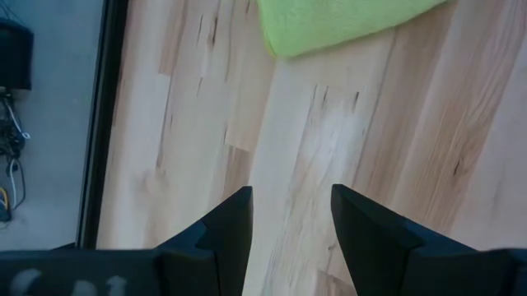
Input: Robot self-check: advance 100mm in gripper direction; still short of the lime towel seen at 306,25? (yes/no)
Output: yes
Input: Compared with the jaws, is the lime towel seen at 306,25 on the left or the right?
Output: right
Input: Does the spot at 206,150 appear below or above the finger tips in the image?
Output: above
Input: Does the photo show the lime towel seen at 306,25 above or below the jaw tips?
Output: above
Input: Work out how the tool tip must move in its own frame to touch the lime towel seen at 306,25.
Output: right by 26mm, then up by 80mm, then forward by 166mm
